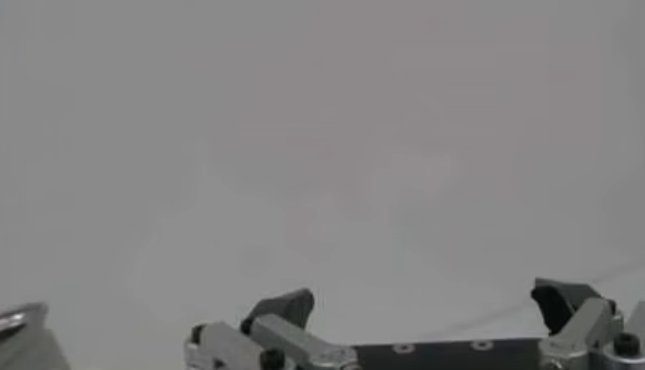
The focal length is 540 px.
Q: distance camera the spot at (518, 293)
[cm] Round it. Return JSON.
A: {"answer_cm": 54}
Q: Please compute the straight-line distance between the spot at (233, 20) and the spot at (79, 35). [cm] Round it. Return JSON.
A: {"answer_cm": 15}
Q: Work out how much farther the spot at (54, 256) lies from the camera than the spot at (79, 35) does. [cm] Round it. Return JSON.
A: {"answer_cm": 9}
